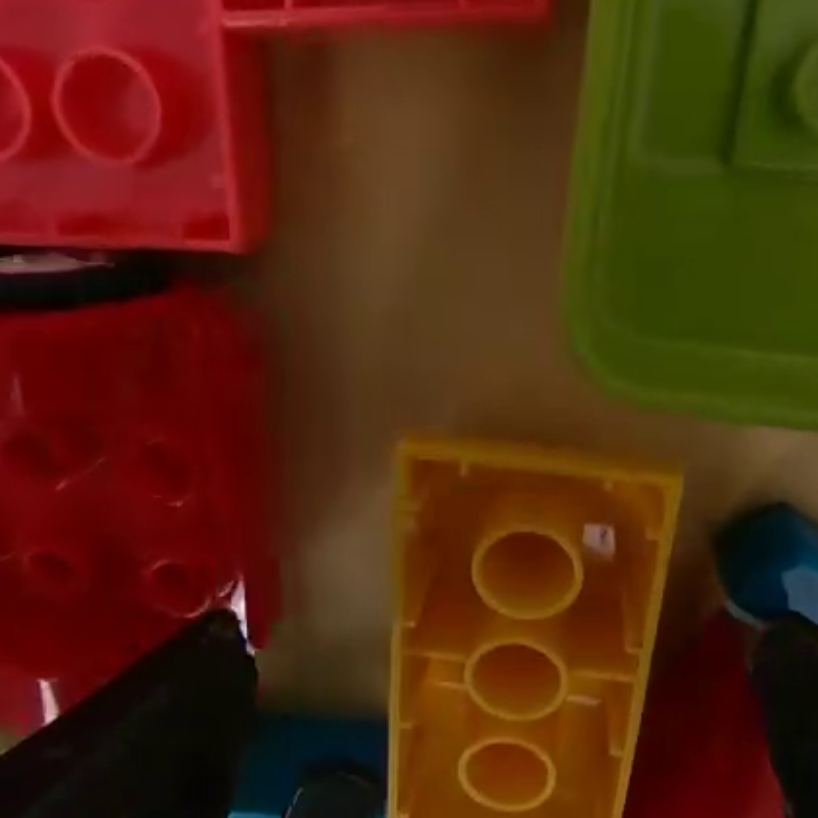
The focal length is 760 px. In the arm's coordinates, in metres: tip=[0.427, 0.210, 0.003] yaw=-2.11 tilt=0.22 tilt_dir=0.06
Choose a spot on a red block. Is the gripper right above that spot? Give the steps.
Red block: at (706, 739)
Spot straight below the gripper: (501, 647)
Offset right in the picture: about 0.026 m
Offset up in the picture: about -0.015 m
Picture right, in the arm's axes = (cos(yaw), sin(yaw)) = (cos(-2.11), sin(-2.11)) = (-0.513, -0.858)
Picture up, in the arm's axes = (-sin(yaw), cos(yaw)) = (0.858, -0.513)
Move = offset right * picture right + offset up * picture up = 0.026 * (-0.513, -0.858) + (-0.015) * (0.858, -0.513) = (-0.026, -0.015) m
Goal = tip + move = (0.427, 0.210) + (-0.026, -0.015) = (0.401, 0.195) m
Length of the move = sqrt((-0.026)^2 + (-0.015)^2) = 0.030 m
Lined up (within 0.02 m)? 0.030 >= 0.02, so no
